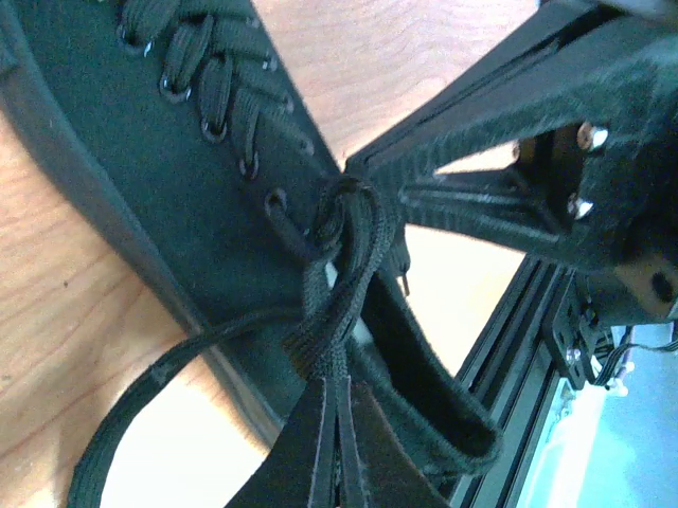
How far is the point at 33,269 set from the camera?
4.81 inches

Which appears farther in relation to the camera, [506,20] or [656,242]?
[506,20]

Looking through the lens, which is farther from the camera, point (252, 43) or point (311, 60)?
point (311, 60)

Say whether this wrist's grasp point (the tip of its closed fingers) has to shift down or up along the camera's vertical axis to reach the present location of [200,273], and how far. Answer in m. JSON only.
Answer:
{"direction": "up", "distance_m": 0.029}

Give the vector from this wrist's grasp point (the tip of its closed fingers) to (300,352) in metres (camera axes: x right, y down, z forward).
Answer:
(-0.009, -0.012, 0.001)

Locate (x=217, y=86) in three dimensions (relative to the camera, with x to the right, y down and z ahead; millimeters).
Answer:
(-33, -48, 117)

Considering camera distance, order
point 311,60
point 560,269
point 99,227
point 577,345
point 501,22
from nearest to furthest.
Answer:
point 99,227, point 311,60, point 577,345, point 560,269, point 501,22

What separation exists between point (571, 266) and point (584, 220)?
0.68 inches

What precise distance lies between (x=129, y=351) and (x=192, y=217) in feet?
0.169

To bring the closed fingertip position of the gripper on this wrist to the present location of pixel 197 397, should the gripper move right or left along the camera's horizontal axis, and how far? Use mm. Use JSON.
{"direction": "left", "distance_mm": 50}

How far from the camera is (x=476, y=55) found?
0.358 metres

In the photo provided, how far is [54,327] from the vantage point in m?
0.123

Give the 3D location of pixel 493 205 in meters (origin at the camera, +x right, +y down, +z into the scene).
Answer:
(0.049, -0.016, 0.128)

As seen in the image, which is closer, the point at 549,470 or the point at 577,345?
the point at 549,470

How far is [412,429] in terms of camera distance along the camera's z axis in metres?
0.123

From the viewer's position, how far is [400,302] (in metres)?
0.133

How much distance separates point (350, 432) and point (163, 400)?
9.4cm

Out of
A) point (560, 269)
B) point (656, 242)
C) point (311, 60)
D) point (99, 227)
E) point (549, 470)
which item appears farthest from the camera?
point (560, 269)

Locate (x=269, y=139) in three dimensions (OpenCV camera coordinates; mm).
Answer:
(-18, -32, 114)

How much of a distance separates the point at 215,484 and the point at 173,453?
20 mm

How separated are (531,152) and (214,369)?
0.428 ft

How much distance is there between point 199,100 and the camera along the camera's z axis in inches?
4.68

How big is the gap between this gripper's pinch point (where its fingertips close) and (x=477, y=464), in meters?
0.057

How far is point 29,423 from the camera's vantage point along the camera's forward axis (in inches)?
4.51

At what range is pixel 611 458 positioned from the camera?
37.9 cm

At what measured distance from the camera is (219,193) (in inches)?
4.87

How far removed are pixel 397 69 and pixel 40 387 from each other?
257 millimetres
